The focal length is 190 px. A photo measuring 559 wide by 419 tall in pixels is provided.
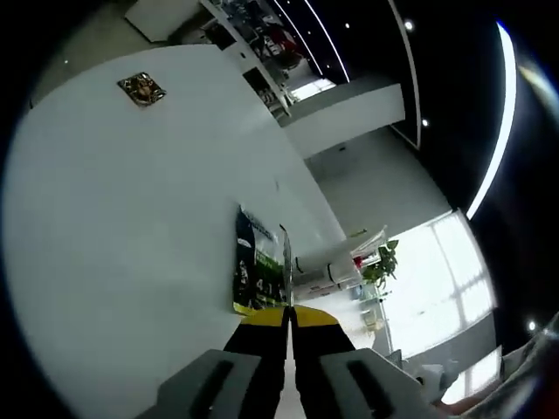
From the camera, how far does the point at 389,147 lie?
287.9cm

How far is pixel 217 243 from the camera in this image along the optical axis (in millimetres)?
196

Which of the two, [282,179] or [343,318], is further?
[343,318]

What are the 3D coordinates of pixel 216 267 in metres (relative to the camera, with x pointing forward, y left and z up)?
(0.180, 0.075, -0.049)

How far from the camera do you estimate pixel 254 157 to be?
1.298 ft

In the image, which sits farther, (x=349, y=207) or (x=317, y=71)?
(x=317, y=71)

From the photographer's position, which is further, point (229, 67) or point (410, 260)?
point (410, 260)

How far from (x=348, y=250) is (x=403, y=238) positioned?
248.8 centimetres

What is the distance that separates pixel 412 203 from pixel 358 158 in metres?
1.313

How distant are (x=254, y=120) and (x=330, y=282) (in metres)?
0.513

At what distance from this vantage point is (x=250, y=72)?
2.141 metres

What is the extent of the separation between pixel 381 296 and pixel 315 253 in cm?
124.0

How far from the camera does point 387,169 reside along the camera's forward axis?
8.950 ft

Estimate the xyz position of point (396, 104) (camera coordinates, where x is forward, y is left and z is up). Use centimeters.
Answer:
(202.1, -166.1, 177.0)

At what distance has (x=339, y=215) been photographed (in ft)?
9.185

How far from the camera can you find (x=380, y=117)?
2.239 metres

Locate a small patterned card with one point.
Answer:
(141,88)

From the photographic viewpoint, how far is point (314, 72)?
4665 millimetres
